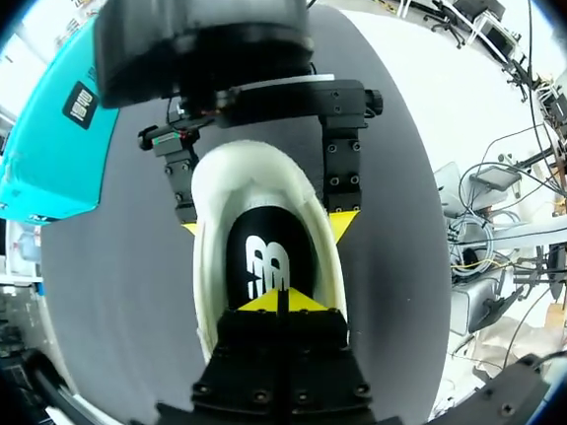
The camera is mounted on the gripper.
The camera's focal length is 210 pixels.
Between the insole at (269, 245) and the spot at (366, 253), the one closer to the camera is the insole at (269, 245).
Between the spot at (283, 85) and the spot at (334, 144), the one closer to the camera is the spot at (283, 85).
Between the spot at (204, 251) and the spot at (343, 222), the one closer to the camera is the spot at (204, 251).
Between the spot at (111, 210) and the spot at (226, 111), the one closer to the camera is the spot at (226, 111).
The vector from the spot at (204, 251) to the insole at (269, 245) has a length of 1.8 in.
